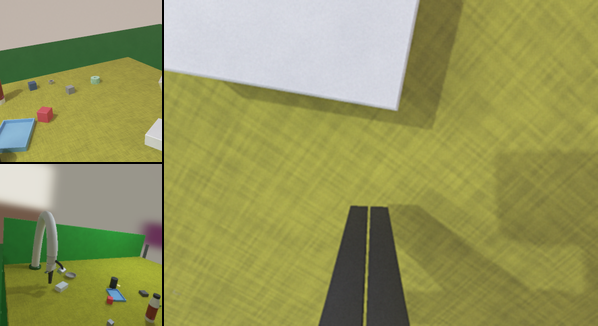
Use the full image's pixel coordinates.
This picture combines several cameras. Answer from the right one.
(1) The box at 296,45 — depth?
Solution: 8.0 centimeters
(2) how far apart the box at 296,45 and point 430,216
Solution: 8.9 centimeters
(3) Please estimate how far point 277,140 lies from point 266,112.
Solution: 1.2 centimeters
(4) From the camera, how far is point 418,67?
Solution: 10.7 centimeters
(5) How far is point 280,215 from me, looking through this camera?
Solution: 13.1 centimeters
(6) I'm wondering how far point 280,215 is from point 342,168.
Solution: 3.7 centimeters
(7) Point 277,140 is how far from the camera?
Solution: 11.8 centimeters
